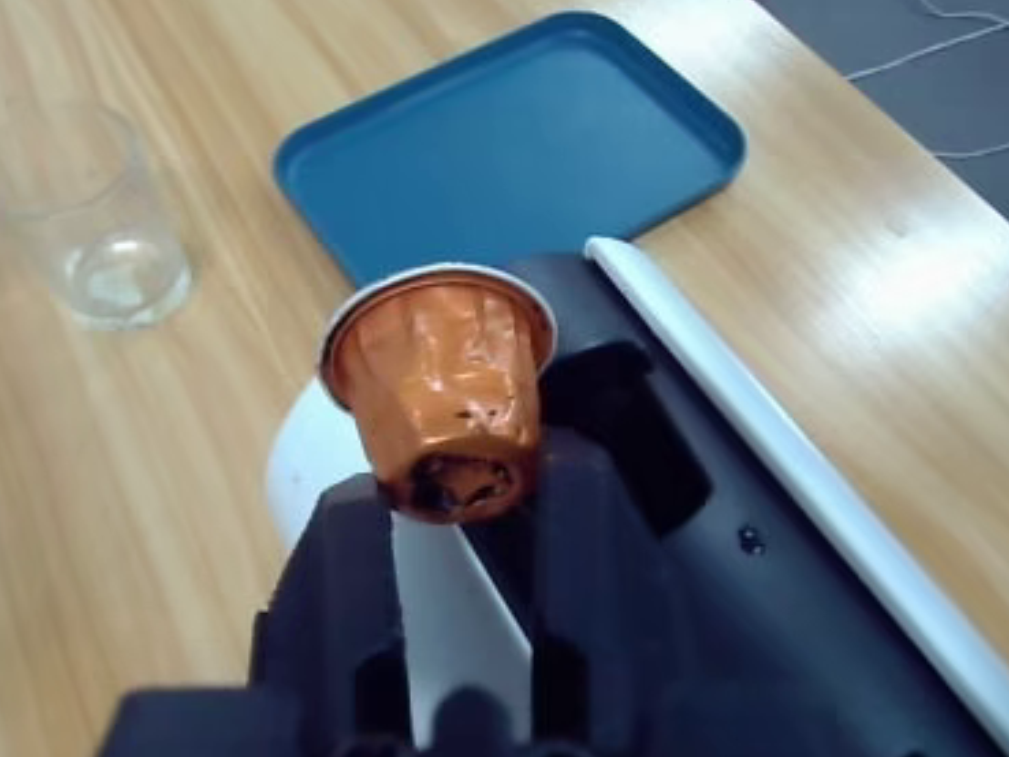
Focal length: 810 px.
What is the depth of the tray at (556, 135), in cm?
48.1
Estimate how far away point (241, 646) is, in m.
0.344
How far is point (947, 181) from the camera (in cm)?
44.8
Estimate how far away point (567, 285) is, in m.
0.158
